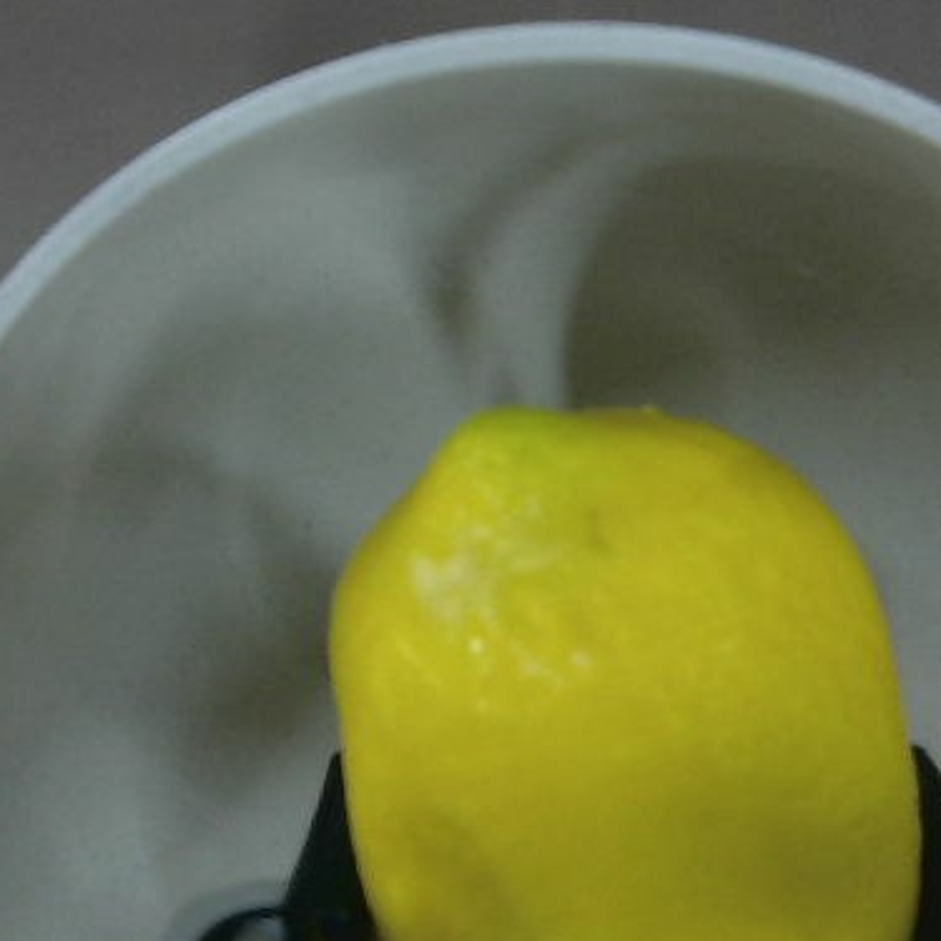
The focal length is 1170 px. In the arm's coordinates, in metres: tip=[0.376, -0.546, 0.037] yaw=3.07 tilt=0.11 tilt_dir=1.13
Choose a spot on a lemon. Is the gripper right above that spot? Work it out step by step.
Lemon: pixel (628, 754)
Spot straight below the gripper: (621, 667)
Error right in the image ~ -0.001 m
Error up in the image ~ 0.031 m (measured in the arm's xy plane; from this camera angle, the point appears below the landing spot)
Image right, in the arm's axes = (cos(yaw), sin(yaw)) = (cos(3.07), sin(3.07)) = (-0.997, 0.072)
Image up, in the arm's axes = (-sin(yaw), cos(yaw)) = (-0.072, -0.997)
Move = error right * image right + error up * image up = -0.001 * (-0.997, 0.072) + 0.031 * (-0.072, -0.997) = (-0.001, -0.031) m
Target = tip + move = (0.376, -0.546) + (-0.001, -0.031) = (0.375, -0.577) m
Distance to move = sqrt((-0.001)**2 + (-0.031)**2) = 0.031 m
Lined up (within 0.02 m)? 0.031 >= 0.02, so no
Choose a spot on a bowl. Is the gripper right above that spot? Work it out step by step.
Bowl: pixel (728, 232)
Spot straight below the gripper: (621, 667)
Error right in the image ~ 0.016 m
Error up in the image ~ 0.076 m
Image right, in the arm's axes = (cos(yaw), sin(yaw)) = (cos(3.07), sin(3.07)) = (-0.997, 0.072)
Image up, in the arm's axes = (-sin(yaw), cos(yaw)) = (-0.072, -0.997)
Move = error right * image right + error up * image up = 0.016 * (-0.997, 0.072) + 0.076 * (-0.072, -0.997) = (-0.021, -0.075) m
Target = tip + move = (0.376, -0.546) + (-0.021, -0.075) = (0.355, -0.621) m
Distance to move = sqrt((-0.021)**2 + (-0.075)**2) = 0.078 m
Lined up (within 0.02 m)? 0.078 >= 0.02, so no
